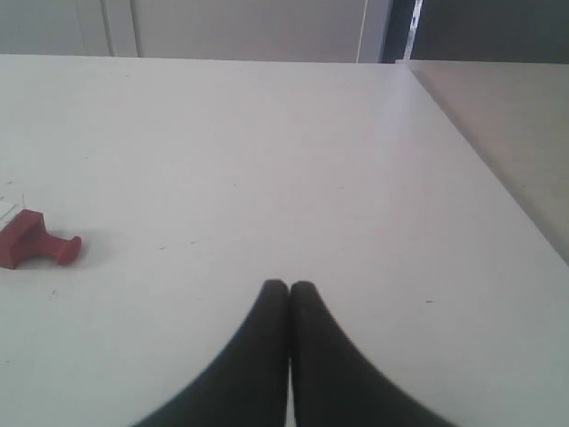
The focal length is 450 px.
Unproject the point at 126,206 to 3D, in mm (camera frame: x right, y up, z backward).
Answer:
(-129, 6, -369)

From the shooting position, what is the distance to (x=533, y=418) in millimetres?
247

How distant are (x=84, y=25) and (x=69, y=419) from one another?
2.638 ft

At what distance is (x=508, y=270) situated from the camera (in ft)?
1.096

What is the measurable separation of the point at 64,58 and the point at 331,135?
39.2 centimetres

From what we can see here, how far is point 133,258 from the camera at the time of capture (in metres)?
0.324

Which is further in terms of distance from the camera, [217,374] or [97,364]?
[97,364]

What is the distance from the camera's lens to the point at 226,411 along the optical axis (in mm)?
62

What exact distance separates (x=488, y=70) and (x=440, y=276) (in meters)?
0.464

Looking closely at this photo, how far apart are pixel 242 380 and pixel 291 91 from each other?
20.59 inches

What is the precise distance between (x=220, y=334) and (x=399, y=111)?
366 mm

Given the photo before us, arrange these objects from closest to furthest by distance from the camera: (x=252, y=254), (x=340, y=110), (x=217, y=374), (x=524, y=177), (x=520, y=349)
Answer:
(x=217, y=374) < (x=520, y=349) < (x=252, y=254) < (x=524, y=177) < (x=340, y=110)

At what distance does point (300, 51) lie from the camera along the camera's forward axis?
2.886 feet

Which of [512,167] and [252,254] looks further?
[512,167]

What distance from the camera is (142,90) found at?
540 mm

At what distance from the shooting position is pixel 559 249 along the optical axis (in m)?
0.363

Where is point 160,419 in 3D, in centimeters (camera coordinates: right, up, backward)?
(-1.6, -2.7, -6.1)

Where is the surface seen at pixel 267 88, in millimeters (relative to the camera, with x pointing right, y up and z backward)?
(-22, 158, -565)

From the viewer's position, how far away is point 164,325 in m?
0.281

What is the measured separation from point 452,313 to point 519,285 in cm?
6.2

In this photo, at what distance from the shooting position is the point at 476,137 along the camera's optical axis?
501mm

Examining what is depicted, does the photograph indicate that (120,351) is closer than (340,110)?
Yes

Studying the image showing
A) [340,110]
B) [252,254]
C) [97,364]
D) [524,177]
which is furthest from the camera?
[340,110]
